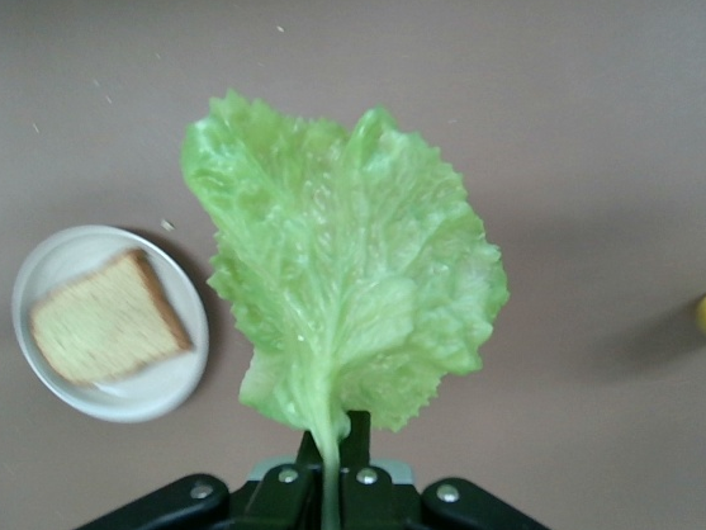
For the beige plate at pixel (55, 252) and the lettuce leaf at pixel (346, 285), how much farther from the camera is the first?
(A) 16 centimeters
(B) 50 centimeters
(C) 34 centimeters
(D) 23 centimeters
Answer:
C
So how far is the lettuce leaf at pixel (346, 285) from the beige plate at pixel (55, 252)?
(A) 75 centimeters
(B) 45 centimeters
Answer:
B
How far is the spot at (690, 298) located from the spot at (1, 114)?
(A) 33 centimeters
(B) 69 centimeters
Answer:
B
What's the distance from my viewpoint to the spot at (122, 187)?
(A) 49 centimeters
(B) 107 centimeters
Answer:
A
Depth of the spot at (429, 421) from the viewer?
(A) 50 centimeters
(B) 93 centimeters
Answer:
A
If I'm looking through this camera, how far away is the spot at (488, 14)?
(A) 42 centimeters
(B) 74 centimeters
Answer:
A
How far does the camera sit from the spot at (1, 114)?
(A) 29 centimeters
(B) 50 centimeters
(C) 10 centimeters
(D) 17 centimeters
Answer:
B
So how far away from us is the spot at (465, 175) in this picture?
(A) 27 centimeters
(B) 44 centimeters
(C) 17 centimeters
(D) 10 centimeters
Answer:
B
